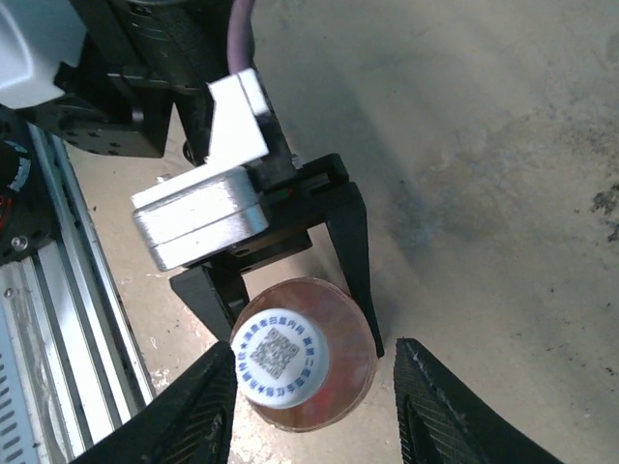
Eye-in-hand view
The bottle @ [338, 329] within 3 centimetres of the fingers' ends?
no
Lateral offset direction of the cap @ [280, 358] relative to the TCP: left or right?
left
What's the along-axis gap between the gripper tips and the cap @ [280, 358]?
approximately 1.5 centimetres
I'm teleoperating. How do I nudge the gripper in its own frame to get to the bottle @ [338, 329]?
1.0 centimetres right, then 3.7 centimetres down, then 5.2 centimetres forward
